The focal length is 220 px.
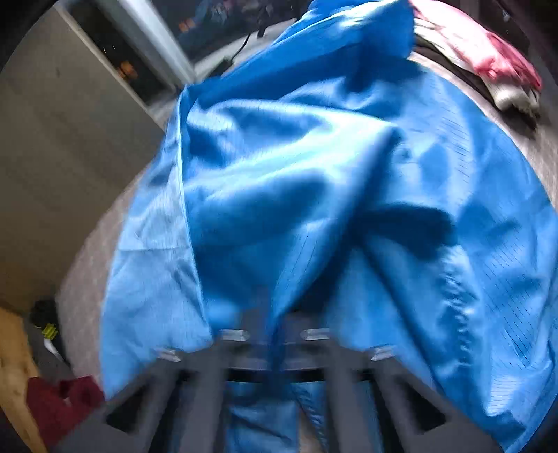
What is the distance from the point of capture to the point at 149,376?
0.050m

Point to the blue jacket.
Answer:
(314, 191)

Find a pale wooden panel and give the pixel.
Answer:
[17,376]

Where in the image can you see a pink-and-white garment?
[489,59]

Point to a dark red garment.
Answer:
(59,403)
